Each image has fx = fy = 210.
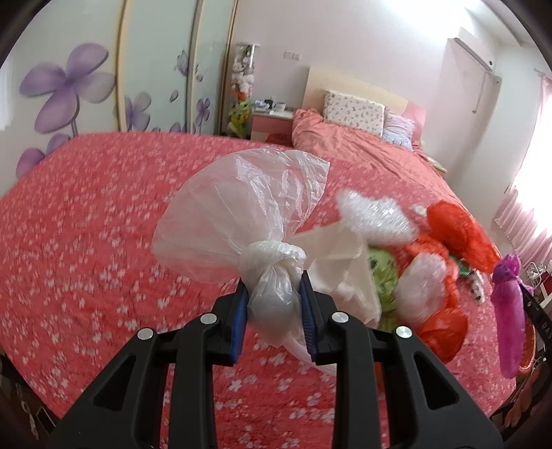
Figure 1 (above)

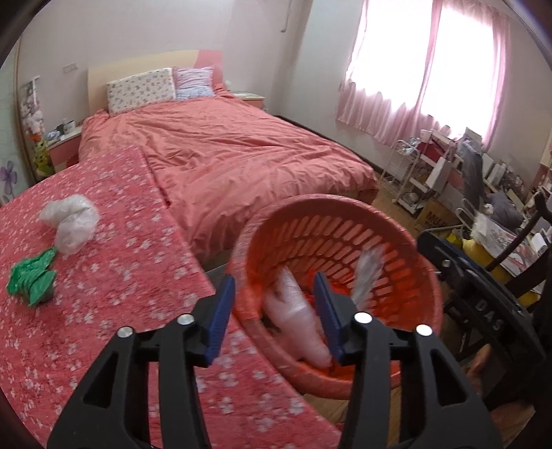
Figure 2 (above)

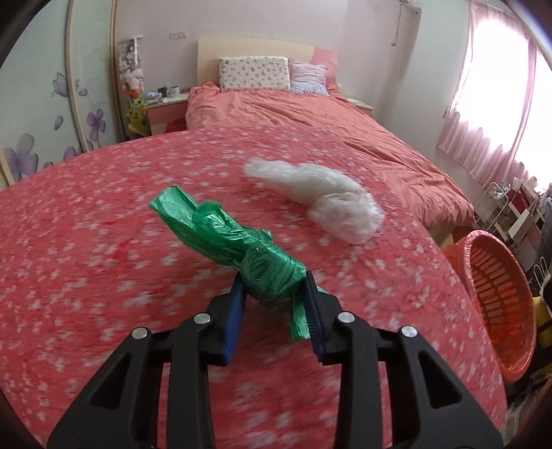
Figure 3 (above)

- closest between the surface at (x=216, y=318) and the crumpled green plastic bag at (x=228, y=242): The surface at (x=216, y=318)
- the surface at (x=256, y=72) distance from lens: 157.7 centimetres
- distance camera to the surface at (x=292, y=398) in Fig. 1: 12.5 centimetres
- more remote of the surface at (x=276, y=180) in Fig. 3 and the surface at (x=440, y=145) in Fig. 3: The surface at (x=440, y=145) in Fig. 3
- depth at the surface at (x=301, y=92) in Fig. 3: 175.3 centimetres
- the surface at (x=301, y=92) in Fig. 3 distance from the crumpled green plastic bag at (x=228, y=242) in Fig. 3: 210.8 centimetres
